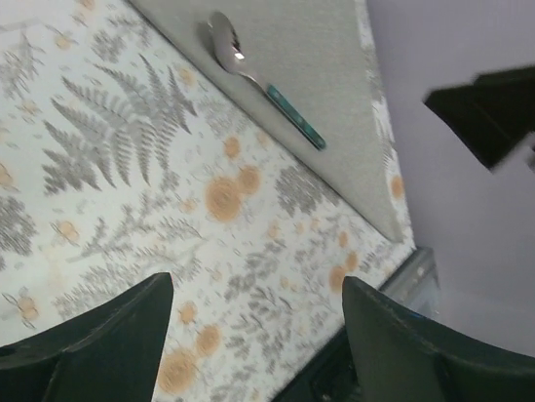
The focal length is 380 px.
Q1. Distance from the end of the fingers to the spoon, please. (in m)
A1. 0.307 m

